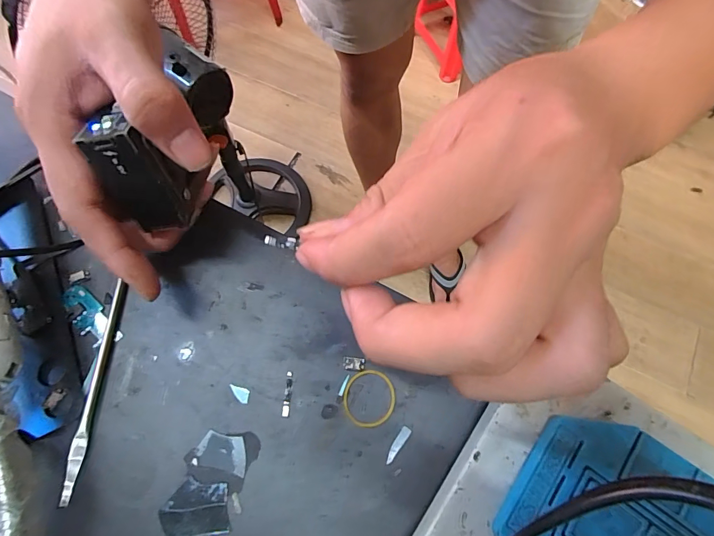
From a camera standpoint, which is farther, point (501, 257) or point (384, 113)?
point (384, 113)

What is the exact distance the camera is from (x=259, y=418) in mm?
207

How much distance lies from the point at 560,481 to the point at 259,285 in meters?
0.179

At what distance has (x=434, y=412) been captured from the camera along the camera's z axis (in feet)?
0.679

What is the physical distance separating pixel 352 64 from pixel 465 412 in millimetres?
651

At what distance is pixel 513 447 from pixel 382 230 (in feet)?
0.426

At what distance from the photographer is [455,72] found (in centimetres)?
123.4

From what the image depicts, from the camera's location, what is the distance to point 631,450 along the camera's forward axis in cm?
16.7

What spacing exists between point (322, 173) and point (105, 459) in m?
1.094

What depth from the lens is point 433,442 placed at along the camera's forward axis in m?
0.202

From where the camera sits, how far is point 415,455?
20.0 cm

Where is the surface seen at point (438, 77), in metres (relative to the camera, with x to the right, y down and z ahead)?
(0.263, -0.613, 1.262)

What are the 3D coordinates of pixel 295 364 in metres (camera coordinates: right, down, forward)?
(-0.034, 0.054, 0.217)

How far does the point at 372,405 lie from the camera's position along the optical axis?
209mm

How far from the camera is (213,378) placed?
215 mm

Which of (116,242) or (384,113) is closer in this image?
(116,242)

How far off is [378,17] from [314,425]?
553mm

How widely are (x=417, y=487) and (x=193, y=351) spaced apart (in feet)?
0.457

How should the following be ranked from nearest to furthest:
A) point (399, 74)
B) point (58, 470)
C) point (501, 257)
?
point (501, 257)
point (58, 470)
point (399, 74)

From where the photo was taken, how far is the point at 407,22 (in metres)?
0.596

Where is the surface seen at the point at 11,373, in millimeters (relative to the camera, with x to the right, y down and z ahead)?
(-157, 48, 178)

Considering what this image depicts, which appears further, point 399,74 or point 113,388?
point 399,74

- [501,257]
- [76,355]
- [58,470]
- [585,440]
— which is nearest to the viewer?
[501,257]
